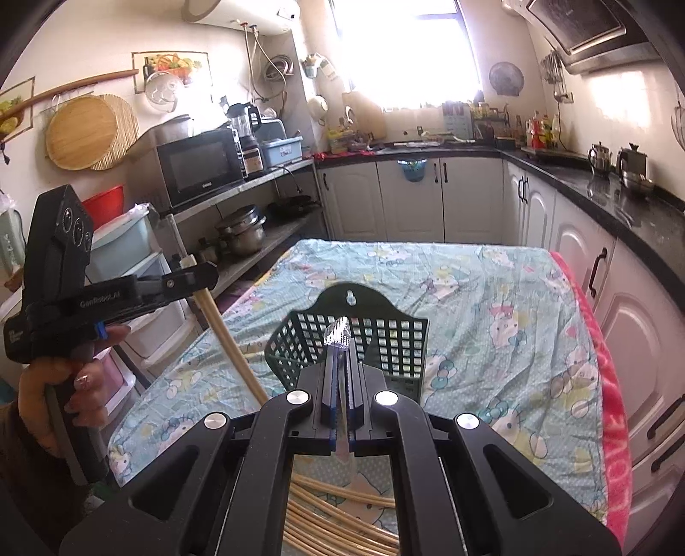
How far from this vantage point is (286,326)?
321mm

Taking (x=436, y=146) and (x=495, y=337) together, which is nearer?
(x=495, y=337)

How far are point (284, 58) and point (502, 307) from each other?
2141 millimetres

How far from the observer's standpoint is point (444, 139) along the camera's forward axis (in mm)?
1641

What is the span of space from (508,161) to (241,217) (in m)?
1.449

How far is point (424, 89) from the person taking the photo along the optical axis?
1619 millimetres

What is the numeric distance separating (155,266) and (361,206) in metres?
1.352

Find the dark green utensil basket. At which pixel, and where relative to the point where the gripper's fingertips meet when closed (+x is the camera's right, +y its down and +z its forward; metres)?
(371, 306), offset (0.033, -0.008, 0.158)

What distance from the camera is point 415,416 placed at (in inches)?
2.68

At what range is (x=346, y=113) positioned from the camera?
5.328 feet

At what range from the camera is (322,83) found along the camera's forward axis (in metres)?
1.773

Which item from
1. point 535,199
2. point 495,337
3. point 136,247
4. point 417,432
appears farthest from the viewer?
point 535,199

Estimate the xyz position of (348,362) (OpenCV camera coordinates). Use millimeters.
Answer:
(3, 32, 101)

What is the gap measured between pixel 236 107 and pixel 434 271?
1.258 m

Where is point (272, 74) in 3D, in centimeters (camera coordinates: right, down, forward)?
(-50.9, -155.7, 147.8)

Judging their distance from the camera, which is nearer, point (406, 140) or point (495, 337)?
point (495, 337)

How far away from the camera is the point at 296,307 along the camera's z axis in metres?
0.546

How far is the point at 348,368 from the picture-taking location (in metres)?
0.098
